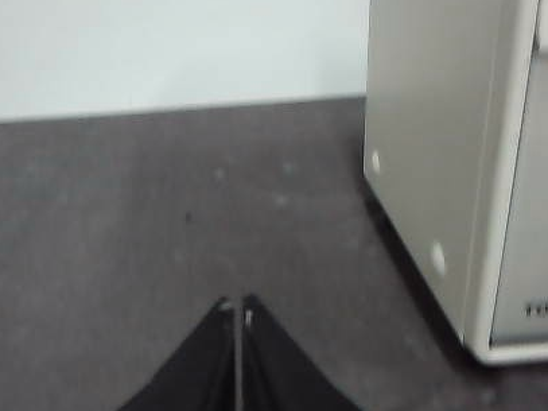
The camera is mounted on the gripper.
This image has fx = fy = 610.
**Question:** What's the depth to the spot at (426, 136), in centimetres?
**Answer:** ~32.6 centimetres.

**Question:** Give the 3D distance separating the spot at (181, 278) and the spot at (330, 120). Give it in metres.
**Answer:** ~0.327 metres.

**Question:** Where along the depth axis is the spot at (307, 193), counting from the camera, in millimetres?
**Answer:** ~529 millimetres.

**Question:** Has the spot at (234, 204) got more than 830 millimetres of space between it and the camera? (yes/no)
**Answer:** No.

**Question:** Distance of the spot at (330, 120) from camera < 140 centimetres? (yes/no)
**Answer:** Yes.

